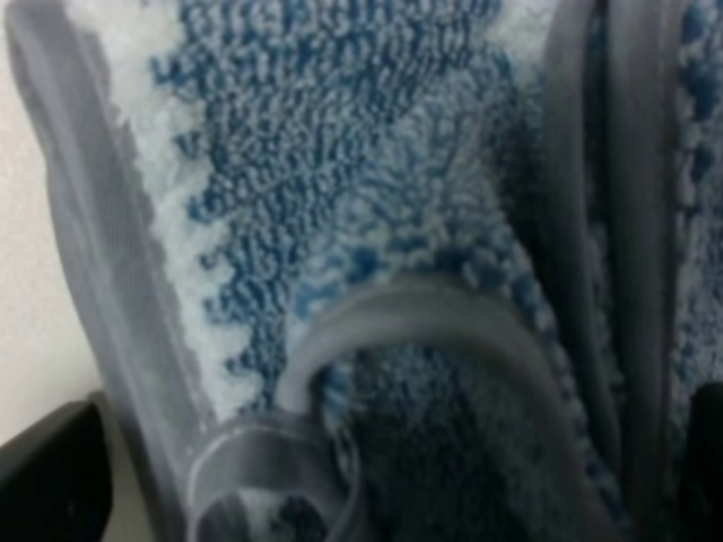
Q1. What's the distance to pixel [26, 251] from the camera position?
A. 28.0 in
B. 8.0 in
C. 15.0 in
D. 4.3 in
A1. D

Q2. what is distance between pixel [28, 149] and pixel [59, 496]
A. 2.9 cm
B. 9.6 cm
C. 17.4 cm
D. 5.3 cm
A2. D

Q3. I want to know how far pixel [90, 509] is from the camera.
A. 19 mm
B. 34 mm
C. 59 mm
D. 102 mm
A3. D

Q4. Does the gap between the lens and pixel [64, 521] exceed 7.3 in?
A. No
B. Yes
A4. A

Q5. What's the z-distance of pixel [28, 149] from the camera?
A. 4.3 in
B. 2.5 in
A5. A

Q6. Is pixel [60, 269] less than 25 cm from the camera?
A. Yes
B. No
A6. A

